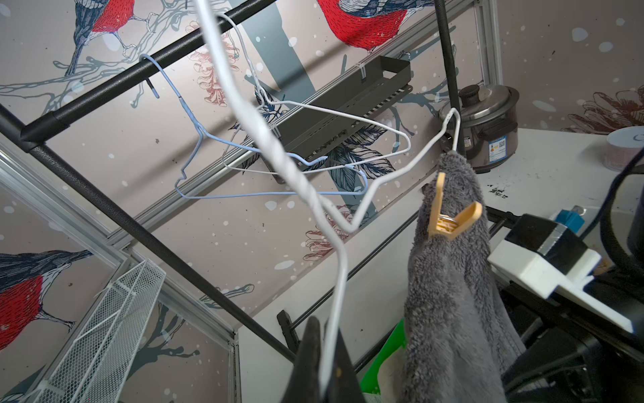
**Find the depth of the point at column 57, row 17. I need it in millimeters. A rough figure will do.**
Roughly 417 mm.

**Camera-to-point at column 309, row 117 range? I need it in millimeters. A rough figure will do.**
About 589 mm.

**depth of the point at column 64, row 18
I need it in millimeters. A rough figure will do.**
421 mm, roughly.

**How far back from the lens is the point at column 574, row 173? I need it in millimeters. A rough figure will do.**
Roughly 554 mm.

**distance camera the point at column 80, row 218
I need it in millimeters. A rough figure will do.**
About 493 mm from the camera.

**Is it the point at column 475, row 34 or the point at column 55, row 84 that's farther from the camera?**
My answer is the point at column 475, row 34.

